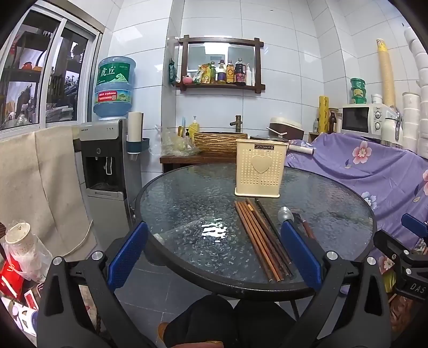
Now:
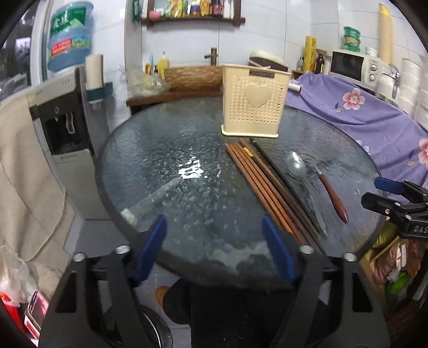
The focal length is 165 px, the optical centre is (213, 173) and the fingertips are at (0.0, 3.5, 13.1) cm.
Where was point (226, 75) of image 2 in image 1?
[238, 148]
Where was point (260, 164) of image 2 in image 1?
[257, 217]
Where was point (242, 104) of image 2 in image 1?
[250, 171]
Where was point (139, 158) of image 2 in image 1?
[169, 205]
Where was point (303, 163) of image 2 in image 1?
[292, 215]
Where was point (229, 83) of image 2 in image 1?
[239, 155]
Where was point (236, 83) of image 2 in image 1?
[244, 155]
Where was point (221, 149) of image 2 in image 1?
[231, 205]
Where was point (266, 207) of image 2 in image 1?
[256, 248]
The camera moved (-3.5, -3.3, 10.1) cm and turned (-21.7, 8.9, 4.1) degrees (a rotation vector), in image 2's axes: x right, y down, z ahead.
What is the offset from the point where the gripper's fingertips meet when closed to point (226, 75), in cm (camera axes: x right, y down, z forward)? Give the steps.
Match in image 1: (238, 148)
Lens distortion: too large to triangulate
Estimated depth ≈ 27.6 cm
Right of the camera ≈ 2.6 cm
Down from the camera ≈ -18.8 cm
Offset = (right, down, depth) − fingertips = (2.6, -18.8, 27.6) − (0.0, 3.5, 13.1) = (2.6, -22.3, 14.5) cm
Is that point where the fingertips would close? no
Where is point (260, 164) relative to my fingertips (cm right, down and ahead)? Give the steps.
Match in image 1: (257, 217)
Lens distortion: small
Corrected for the turn = (257, 217) rotated by (21.7, -8.9, -4.1) degrees = (230, 151)
Parallax in x = 230 − 260 = -30 px
Pixels from centre = 230 − 213 = 17 px
Depth = (focal length × move right − pixels from centre × move ahead) ÷ parallax = (165 × (-3.5) − 17 × 10.1) ÷ (-30) = (-577.5 − 171.7) ÷ (-30) = -749.2 ÷ (-30) = 25.0 cm
Right of the camera ≈ 7.3 cm
Down from the camera ≈ -1.3 cm
Offset = (right, down, depth) − fingertips = (7.3, -1.3, 25.0) − (0.0, 3.5, 13.1) = (7.3, -4.8, 11.9) cm
Is that point where the fingertips would close? no
